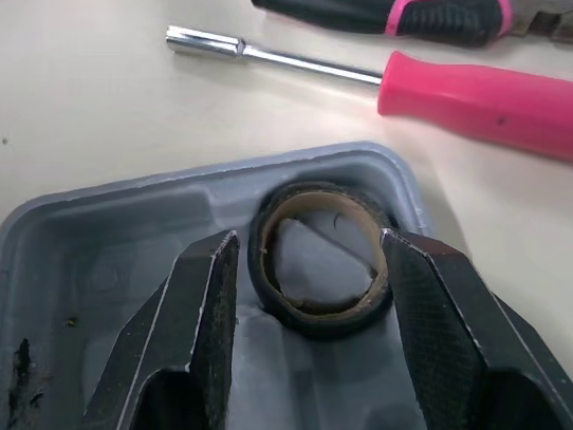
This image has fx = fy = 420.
Prompt: 200 millimeters — is the tape roll at (321, 321) closer than that to the camera?
Response: yep

Prompt: How far is the spot at pixel (59, 283) from the tape roll at (321, 321)? Roughly is fine.
Response: 77 millimeters

Prompt: how much deeper in the frame is the spot at pixel (525, 71) than the spot at pixel (356, 267)
Roughly is fine.
Response: 38 millimeters

Prompt: Which sits in front relative to the camera, the spot at pixel (111, 66) or the spot at pixel (292, 309)?
Response: the spot at pixel (292, 309)

Prompt: How far into the scene is the spot at pixel (59, 283), counting from the camera? Roughly is fine.
Response: 118 millimeters

Prompt: Along the viewing direction, how far away is the spot at pixel (305, 410)? Roughly is fine.
Response: 106 millimeters

Prompt: Find the distance between the spot at pixel (417, 115) and the camera. Roughly is fine.
Response: 145 millimeters

